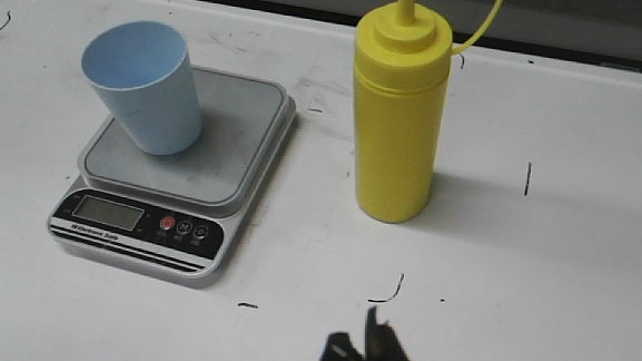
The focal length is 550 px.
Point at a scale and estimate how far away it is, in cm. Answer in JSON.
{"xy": [167, 217], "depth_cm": 43.6}
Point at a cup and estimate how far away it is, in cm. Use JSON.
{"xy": [137, 68], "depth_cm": 43.0}
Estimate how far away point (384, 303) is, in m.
0.42
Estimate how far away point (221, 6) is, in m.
0.63
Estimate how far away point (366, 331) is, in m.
0.41
